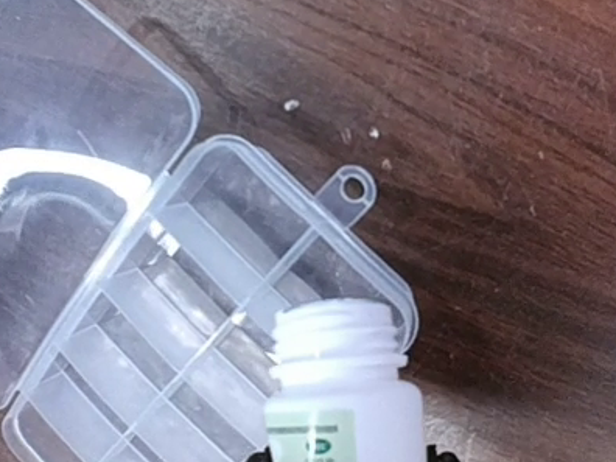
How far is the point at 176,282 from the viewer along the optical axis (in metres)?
0.141

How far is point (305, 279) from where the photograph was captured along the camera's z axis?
131 millimetres

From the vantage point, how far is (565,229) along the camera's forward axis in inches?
4.50

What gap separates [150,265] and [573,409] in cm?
12.0

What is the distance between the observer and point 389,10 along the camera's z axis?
4.62 inches

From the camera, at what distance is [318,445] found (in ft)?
0.258

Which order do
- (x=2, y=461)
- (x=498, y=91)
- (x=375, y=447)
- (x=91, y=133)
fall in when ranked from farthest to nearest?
(x=2, y=461) > (x=91, y=133) > (x=498, y=91) > (x=375, y=447)

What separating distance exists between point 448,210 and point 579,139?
36 mm

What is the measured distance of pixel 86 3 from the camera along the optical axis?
13.8 cm

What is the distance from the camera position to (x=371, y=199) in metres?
0.125

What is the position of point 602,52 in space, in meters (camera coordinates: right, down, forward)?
(0.069, -0.042, 0.106)

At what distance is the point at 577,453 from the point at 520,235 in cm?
6.3

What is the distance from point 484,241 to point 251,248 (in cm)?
5.8

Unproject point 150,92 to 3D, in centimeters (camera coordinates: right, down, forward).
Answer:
(-4.3, -3.7, 13.6)

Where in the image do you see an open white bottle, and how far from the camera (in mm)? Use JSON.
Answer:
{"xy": [338, 408], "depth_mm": 80}

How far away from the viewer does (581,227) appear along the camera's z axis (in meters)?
0.113

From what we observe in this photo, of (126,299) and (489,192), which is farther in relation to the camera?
(126,299)

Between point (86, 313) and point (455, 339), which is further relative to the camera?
point (86, 313)
